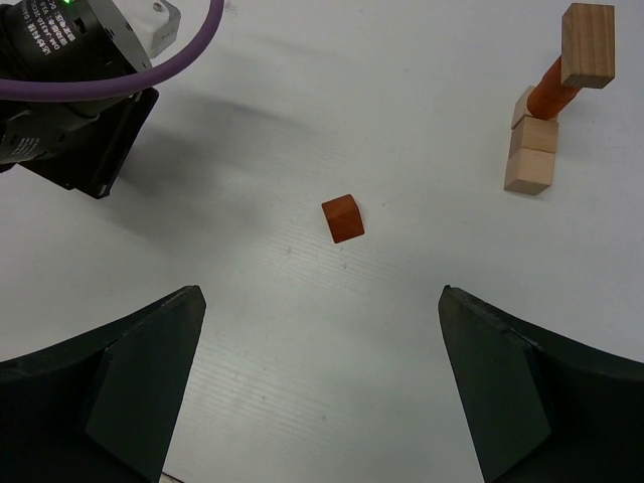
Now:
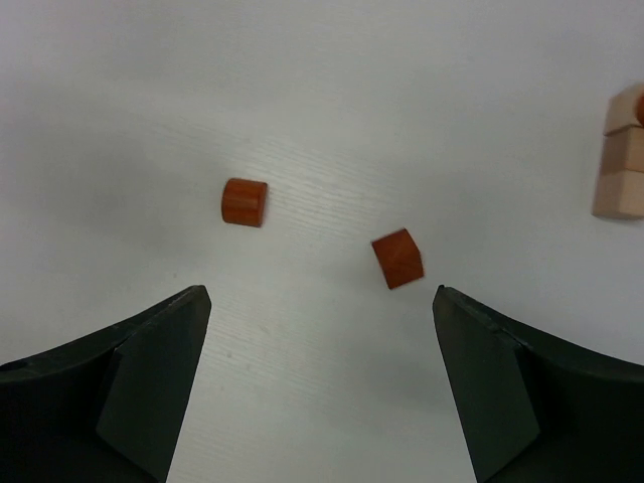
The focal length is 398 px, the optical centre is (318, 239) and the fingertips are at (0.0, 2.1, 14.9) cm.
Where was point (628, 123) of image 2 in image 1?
[523, 114]
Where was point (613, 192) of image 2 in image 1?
[514, 166]
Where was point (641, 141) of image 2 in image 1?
[533, 127]
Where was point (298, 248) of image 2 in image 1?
[261, 207]
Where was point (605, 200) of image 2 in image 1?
[510, 175]
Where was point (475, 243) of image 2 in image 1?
[408, 208]
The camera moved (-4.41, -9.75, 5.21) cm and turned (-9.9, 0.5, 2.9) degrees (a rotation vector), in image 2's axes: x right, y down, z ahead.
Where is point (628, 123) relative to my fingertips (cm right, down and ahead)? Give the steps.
Match in image 1: (523, 114)
Lens distortion: small
With the camera's turn undone = (523, 114) rotated by (9.9, -0.5, -2.9) degrees = (525, 23)
Disparity in x = 525 - 628 = -103 px
Pixels from centre = 525 - 318 = 207 px
Depth = (focal length · move right - pixels from centre · move ahead) / disparity = (398 · (-4.41) - 207 · 5.21) / (-103) = (-1755.18 - 1078.47) / (-103) = -2833.65 / (-103) = 27.5 cm
Right of the camera ≈ 21.7 cm
Down from the camera ≈ -8.2 cm
From the fingertips = (right, down, depth) - fingertips = (21.7, -8.2, 27.5) - (0.0, 2.1, 14.9) = (21.7, -10.3, 12.6) cm
Between the fingers? no
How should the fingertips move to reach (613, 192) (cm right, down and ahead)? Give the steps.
Match in image 1: (514, 166)
Lens distortion: small
With the camera's turn undone = (514, 166) rotated by (9.9, -0.5, -2.9) degrees = (514, 82)
Disparity in y = 82 - 192 = -110 px
Pixels from centre = 82 - 239 = -157 px
Depth = (focal length · move down - pixels from centre · move ahead) / disparity = (398 · (-9.75) - (-157) · 5.21) / (-110) = (-3880.5 - (-817.97)) / (-110) = -3062.53 / (-110) = 27.8 cm
Right of the camera ≈ 20.9 cm
Down from the camera ≈ -3.3 cm
From the fingertips = (right, down, depth) - fingertips = (20.9, -3.3, 27.8) - (0.0, 2.1, 14.9) = (20.9, -5.4, 12.9) cm
Between the fingers? no
